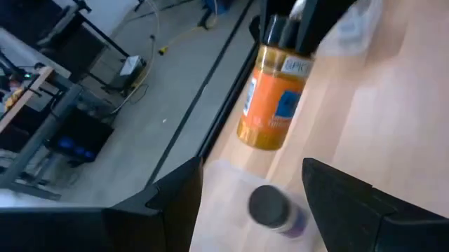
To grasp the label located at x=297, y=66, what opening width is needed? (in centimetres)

around 1.3 centimetres

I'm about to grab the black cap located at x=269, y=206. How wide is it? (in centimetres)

around 4.7 centimetres

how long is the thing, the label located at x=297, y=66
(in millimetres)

around 22 millimetres

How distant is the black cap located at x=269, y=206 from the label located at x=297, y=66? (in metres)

around 0.159 metres

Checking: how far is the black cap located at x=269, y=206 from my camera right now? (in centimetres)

around 25.5 centimetres

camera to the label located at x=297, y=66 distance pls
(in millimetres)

around 170 millimetres

